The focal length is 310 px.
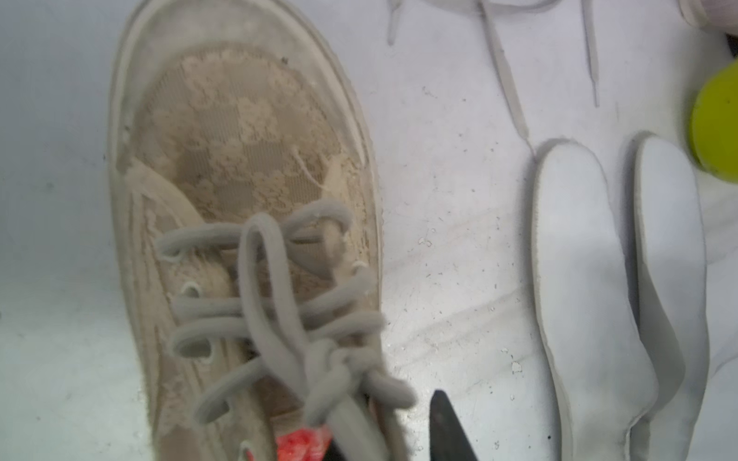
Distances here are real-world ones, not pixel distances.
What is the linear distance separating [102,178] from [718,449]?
511 mm

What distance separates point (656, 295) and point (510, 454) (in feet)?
0.488

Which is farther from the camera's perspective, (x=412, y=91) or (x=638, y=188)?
(x=638, y=188)

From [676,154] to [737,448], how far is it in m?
0.288

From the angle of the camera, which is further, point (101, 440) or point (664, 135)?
point (664, 135)

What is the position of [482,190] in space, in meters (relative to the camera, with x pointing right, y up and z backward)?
(0.072, 0.024, -0.194)

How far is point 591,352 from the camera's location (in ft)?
0.650

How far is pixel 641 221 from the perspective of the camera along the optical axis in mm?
218

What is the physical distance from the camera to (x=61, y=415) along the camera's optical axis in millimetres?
136

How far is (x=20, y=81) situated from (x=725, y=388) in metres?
0.535

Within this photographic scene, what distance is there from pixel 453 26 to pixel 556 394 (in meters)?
0.238

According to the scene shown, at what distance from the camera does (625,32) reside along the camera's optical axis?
232 mm

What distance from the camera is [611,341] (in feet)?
0.666

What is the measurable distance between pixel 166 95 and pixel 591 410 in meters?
0.286

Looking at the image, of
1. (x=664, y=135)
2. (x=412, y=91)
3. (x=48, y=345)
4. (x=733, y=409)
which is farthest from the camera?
(x=733, y=409)

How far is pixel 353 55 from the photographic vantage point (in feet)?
0.550

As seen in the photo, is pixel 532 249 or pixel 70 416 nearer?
pixel 70 416

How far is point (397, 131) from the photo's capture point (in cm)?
17.6

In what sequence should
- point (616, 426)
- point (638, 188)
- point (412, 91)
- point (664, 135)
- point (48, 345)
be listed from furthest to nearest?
point (664, 135), point (638, 188), point (616, 426), point (412, 91), point (48, 345)

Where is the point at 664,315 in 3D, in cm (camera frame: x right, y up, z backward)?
(21.3, -5.7, -21.3)

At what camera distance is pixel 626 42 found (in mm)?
233

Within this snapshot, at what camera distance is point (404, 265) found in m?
0.179

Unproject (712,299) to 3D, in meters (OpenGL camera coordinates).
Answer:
(0.318, -0.060, -0.271)
